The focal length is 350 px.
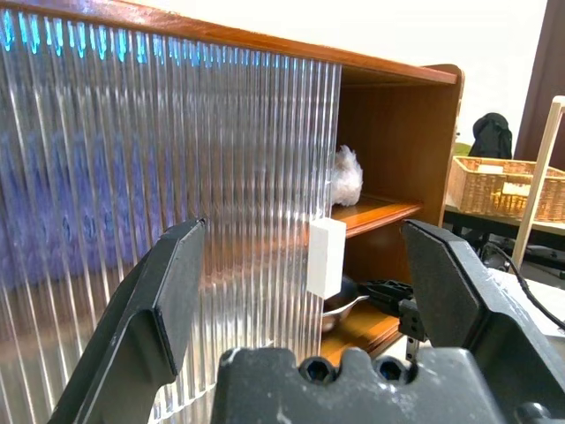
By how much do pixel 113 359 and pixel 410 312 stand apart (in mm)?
350

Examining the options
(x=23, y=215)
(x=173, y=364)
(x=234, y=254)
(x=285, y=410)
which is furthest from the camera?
(x=234, y=254)

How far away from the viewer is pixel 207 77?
0.639 feet

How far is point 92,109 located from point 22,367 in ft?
0.406

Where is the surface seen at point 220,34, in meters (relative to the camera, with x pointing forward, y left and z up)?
(0.189, 0.034, 0.096)

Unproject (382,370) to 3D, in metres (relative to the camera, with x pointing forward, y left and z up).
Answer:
(0.063, -0.018, -0.029)

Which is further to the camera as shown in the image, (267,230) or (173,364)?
(267,230)

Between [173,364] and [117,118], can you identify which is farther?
[117,118]

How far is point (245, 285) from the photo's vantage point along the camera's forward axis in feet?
0.814

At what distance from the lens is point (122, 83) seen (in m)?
0.164

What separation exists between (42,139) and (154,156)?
0.050 metres

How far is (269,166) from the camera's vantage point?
0.240 meters

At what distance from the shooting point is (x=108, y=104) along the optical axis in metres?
0.162

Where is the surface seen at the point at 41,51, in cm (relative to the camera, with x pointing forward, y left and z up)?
(14.0, 9.7, 6.5)

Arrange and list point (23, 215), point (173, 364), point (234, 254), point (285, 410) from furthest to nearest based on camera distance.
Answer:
point (234, 254) > point (23, 215) > point (173, 364) > point (285, 410)

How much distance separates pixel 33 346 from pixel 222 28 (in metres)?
0.185

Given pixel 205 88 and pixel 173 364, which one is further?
pixel 205 88

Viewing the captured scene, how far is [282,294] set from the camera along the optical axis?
0.275m

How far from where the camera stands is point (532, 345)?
6.3 centimetres

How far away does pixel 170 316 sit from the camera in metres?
0.075

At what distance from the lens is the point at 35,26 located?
13.8 centimetres

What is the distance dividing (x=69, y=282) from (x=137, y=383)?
4.84 inches
